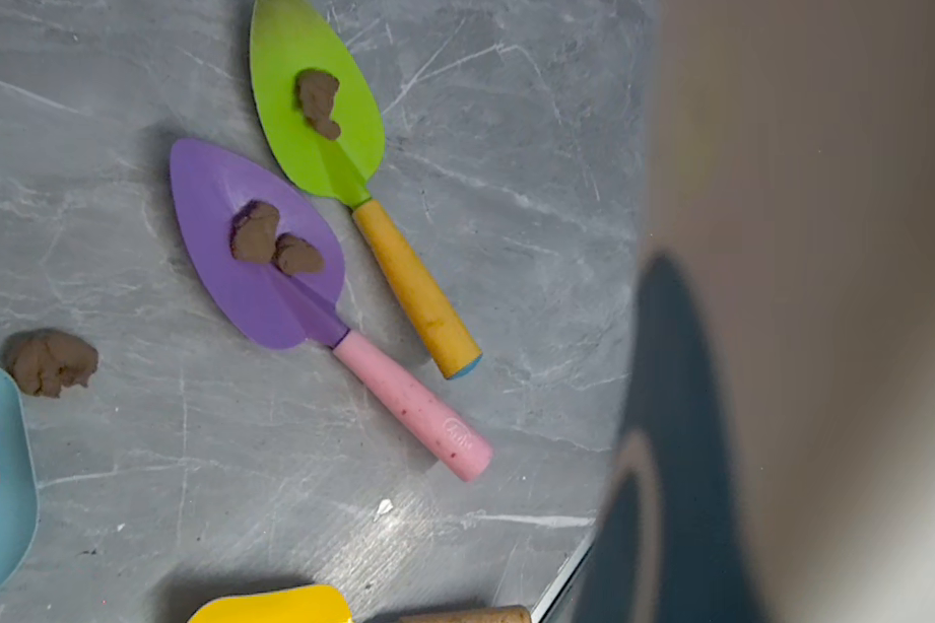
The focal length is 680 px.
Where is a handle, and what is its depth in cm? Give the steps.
Location: (408, 398)
Opposite edges: (343, 339), (484, 469)
Apparent size = sqrt((484 - 343)^2 + (469 - 339)^2) = 192 px
Physical size: about 10.0 cm
Distance = focal length * physical size / apparent size = 680 * 10.0 / 192 = 35.4 cm
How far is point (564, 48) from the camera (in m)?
0.516
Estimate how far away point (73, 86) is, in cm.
29.5
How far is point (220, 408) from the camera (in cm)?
32.4
